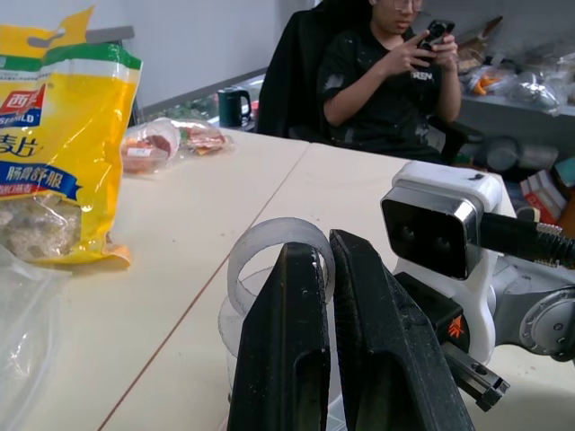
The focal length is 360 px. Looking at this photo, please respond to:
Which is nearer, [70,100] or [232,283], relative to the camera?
[232,283]

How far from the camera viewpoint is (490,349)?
171mm

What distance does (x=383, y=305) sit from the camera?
0.067 meters

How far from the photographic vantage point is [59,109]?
1.333 ft

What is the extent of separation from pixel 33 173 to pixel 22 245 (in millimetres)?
78

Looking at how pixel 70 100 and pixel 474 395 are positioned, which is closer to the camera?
pixel 474 395

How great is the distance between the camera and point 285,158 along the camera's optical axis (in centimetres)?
69.5

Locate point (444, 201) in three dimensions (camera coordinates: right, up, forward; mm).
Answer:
(67, 7, 148)

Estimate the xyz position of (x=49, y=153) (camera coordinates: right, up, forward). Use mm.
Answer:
(-258, 70, 387)

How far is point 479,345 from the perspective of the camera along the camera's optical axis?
0.172m

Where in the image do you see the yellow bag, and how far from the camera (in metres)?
[54,135], 0.396 metres

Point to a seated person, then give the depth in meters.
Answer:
(386, 73), 1.070 meters

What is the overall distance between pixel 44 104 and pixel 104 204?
5.24 inches

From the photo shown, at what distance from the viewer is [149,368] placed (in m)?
0.311

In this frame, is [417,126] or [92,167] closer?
[92,167]

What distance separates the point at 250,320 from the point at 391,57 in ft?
3.765

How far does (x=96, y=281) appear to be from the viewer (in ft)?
1.297

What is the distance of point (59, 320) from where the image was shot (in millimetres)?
349

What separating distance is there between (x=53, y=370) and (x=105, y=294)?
0.091 meters
